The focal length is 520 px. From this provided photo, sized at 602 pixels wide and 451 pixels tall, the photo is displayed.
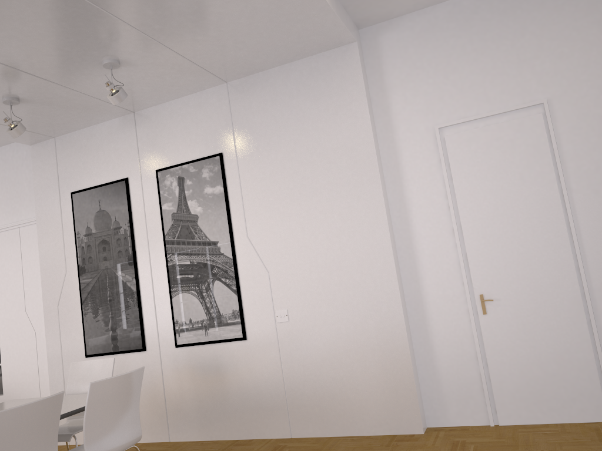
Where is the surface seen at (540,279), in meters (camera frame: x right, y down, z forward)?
(1.84, 0.50, 4.01)

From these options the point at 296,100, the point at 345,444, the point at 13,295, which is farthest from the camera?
the point at 13,295

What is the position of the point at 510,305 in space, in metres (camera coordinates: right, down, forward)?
(1.64, 0.71, 4.08)

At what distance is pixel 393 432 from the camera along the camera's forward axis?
166 inches

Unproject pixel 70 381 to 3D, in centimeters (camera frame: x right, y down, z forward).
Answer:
(-194, 140, 438)

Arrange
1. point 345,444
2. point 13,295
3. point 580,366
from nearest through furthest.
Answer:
point 580,366 < point 345,444 < point 13,295

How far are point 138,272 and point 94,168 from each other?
126 centimetres

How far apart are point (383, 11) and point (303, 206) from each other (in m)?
1.81

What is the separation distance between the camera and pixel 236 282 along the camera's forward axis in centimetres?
484

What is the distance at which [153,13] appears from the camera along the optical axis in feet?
12.0

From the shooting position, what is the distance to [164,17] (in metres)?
3.74

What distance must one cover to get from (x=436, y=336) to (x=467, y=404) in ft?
1.86

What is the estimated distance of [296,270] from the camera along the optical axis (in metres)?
4.63

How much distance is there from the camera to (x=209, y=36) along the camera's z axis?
13.5 ft

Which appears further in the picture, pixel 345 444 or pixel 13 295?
pixel 13 295

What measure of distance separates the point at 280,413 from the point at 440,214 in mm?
2233

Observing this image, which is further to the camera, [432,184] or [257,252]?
[257,252]

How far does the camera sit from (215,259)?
4.94m

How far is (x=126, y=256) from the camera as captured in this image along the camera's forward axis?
5.34 m

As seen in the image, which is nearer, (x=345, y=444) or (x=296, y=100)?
(x=345, y=444)

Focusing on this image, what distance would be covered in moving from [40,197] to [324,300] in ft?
11.6

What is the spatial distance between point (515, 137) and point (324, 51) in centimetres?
180

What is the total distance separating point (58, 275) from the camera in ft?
18.7
